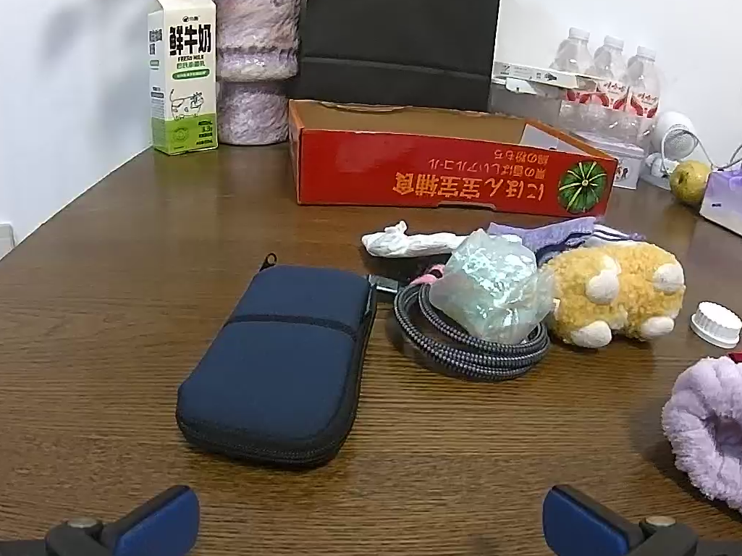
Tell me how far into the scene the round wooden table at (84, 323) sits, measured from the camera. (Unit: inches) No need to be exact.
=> Depth: 11in.
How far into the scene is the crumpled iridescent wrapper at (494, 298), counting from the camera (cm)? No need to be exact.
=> I'd say 26cm.
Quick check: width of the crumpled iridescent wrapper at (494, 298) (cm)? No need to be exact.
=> Best guess: 6cm.
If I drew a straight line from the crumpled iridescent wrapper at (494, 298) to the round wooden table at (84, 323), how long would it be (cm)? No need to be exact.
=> My estimate is 23cm.
